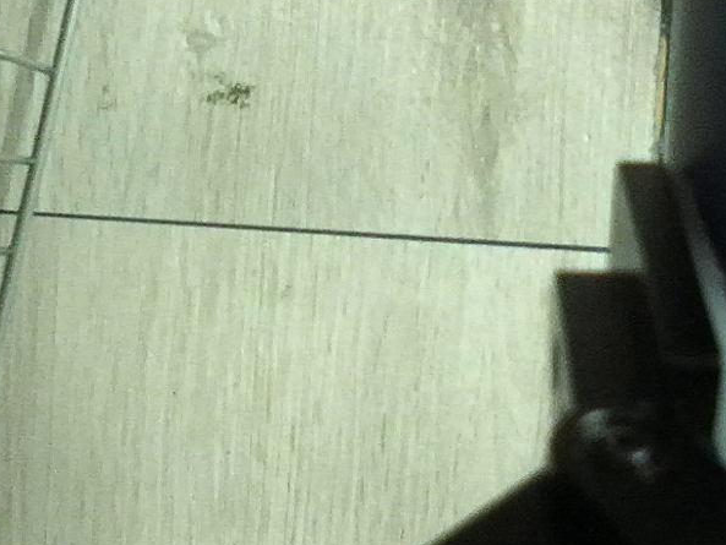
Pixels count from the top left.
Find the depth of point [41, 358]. Approximately 407 millimeters.
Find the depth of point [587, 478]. Approximately 104 millimeters.
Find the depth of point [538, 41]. Approximately 403 millimeters.
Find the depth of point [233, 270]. Approximately 406 millimeters.
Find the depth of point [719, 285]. Approximately 122 millimeters.
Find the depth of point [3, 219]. Approximately 404 millimeters.
